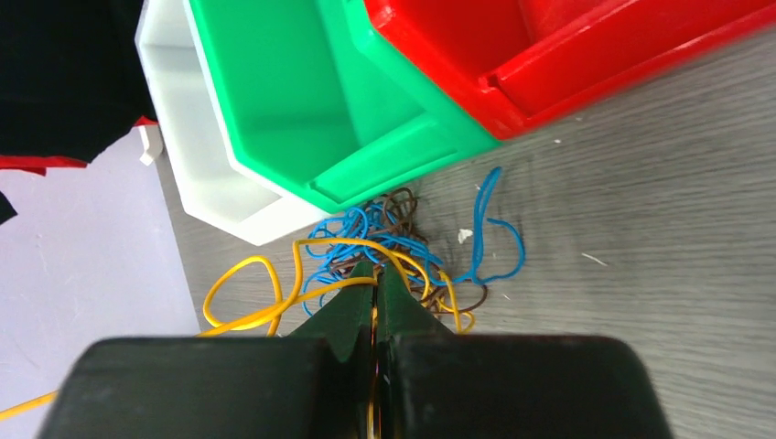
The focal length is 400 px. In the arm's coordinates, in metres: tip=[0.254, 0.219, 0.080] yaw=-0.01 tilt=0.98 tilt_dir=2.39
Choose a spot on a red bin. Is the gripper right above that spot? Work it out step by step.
Red bin: pixel (526, 58)
Spot straight below the gripper: (482, 233)
Offset right in the picture: about 0.040 m
Offset up in the picture: about 0.073 m
Picture right, in the arm's axes = (cos(yaw), sin(yaw)) = (cos(-0.01), sin(-0.01)) = (1.000, -0.010)
Picture up, in the arm's axes = (-sin(yaw), cos(yaw)) = (0.010, 1.000)
Move = offset right * picture right + offset up * picture up = 0.040 * (1.000, -0.010) + 0.073 * (0.010, 1.000) = (0.041, 0.073) m
New position = tip + move = (0.254, 0.219) + (0.041, 0.073) = (0.295, 0.292) m
Distance to move = sqrt(0.041^2 + 0.073^2) = 0.084 m
Lined up (within 0.02 m)? 0.084 >= 0.02, so no
